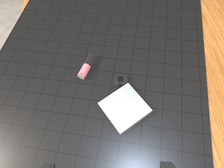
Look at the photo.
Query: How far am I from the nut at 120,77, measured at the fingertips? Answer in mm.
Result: My estimate: 201 mm.
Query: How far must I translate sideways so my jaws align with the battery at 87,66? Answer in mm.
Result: Best guess: 36 mm to the left.
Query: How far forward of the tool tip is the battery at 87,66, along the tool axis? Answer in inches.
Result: 8.3 in.
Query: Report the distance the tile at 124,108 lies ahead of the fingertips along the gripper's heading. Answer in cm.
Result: Still 15.6 cm.
